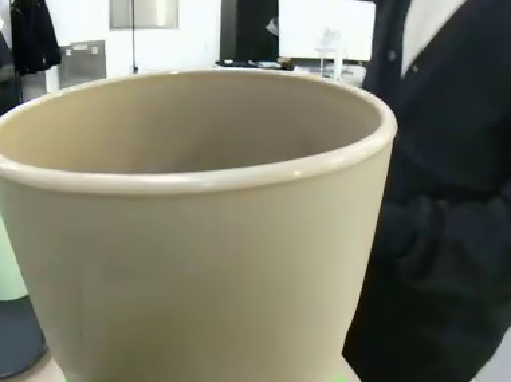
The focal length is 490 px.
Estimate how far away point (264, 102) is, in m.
0.118
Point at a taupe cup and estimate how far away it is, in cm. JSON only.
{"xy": [192, 212], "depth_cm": 6.2}
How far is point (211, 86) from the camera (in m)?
0.122
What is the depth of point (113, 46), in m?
3.956
